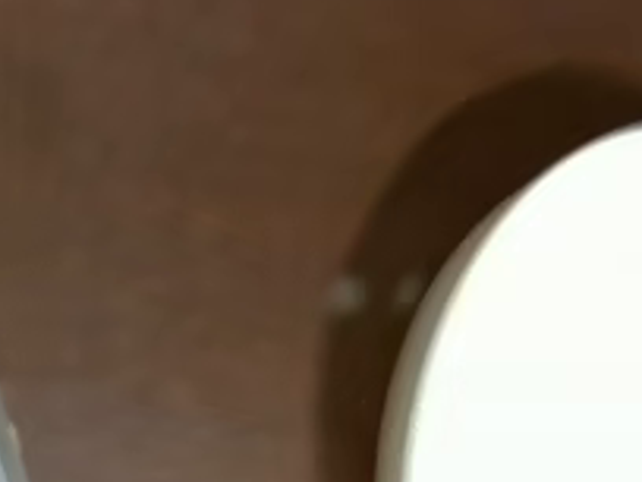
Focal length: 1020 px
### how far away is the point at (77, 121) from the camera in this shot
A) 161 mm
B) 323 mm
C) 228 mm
C) 228 mm

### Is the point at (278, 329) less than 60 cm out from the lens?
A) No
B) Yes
B) Yes

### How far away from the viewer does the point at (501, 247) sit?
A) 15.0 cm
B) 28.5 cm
B) 28.5 cm

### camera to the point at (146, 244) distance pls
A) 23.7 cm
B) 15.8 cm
A) 23.7 cm

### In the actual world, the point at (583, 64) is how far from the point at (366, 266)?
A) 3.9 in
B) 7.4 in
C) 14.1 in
A) 3.9 in

